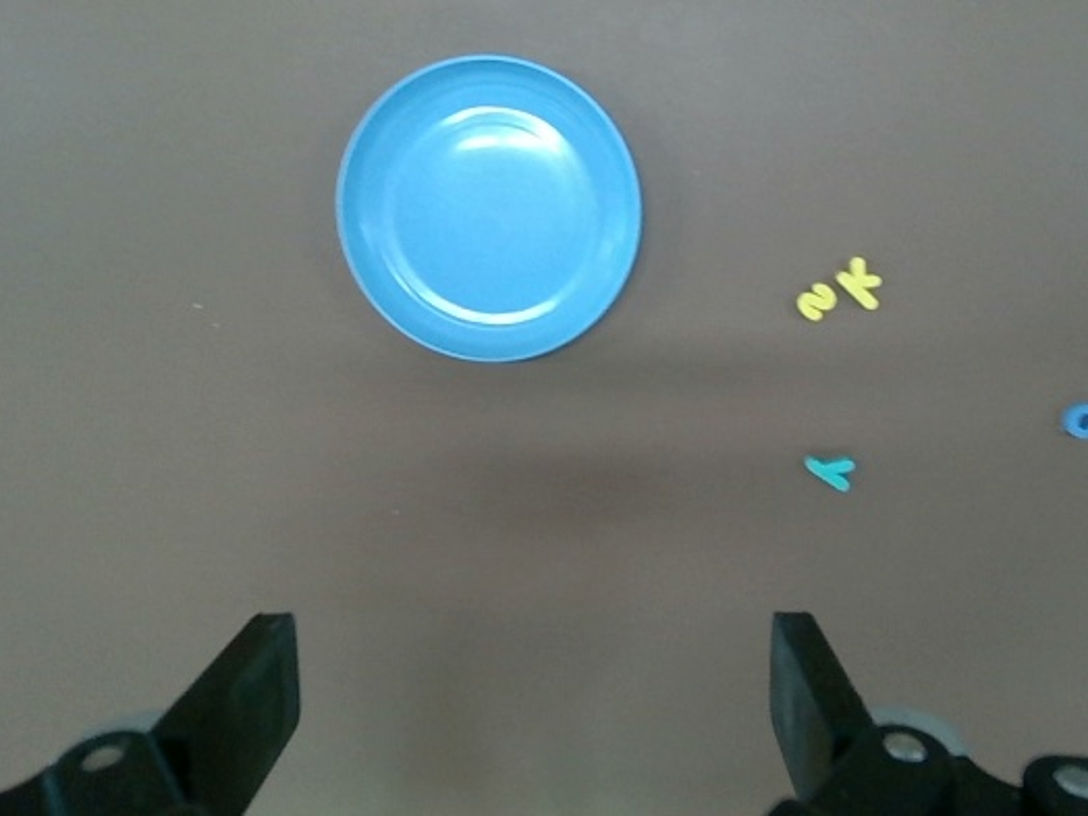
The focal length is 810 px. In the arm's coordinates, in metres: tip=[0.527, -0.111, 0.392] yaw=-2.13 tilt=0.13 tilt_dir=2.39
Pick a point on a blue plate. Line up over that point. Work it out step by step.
Blue plate: at (493, 210)
Where the gripper would land: (586, 295)
Gap right in the picture ≈ -0.062 m
Gap up in the picture ≈ 0.056 m
Picture right, in the arm's axes = (cos(yaw), sin(yaw)) = (cos(-2.13), sin(-2.13)) = (-0.531, -0.848)
Picture up, in the arm's axes = (-sin(yaw), cos(yaw)) = (0.848, -0.531)
Move = gap right × picture right + gap up × picture up = -0.062 × (-0.531, -0.848) + 0.056 × (0.848, -0.531) = (0.080, 0.023) m
New position = tip + move = (0.527, -0.111) + (0.080, 0.023) = (0.607, -0.088) m
Distance to move = √(0.080² + 0.023²) = 0.083 m
Lined up already (within 0.02 m)? 0.083 ≥ 0.02, so no
